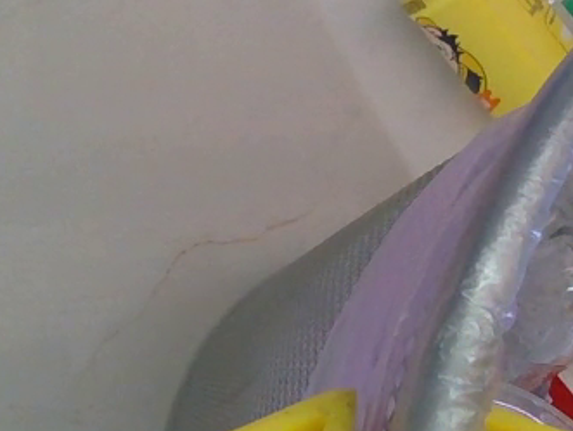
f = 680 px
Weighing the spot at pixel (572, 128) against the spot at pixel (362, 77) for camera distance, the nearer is the spot at pixel (572, 128).
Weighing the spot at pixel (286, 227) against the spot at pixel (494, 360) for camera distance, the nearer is the spot at pixel (494, 360).
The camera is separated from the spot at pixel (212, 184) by 14 inches.
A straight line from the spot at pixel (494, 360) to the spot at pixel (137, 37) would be 13 inches long.
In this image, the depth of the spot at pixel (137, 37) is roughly 14 inches.
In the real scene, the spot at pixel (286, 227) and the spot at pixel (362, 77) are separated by 4 inches, point to point.
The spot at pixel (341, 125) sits 15 inches from the camera.
